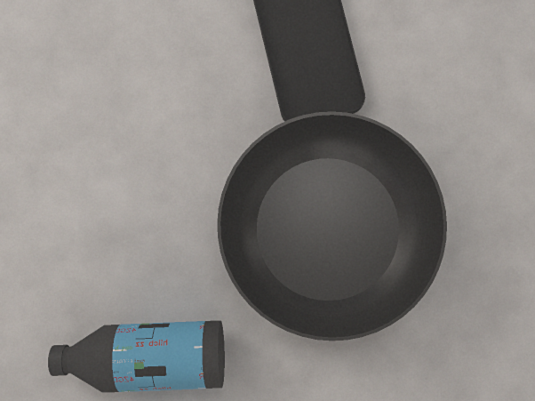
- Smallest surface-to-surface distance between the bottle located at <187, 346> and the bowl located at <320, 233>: 3.6 cm
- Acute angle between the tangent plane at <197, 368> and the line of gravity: 73 degrees
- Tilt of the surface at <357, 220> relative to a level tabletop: 0 degrees
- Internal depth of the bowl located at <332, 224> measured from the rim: 5.9 cm
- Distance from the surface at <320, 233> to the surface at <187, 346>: 17.9 cm
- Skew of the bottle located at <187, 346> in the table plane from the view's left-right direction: 2 degrees
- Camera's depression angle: 83 degrees
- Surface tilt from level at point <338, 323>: 54 degrees
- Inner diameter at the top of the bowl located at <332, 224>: 21.5 cm
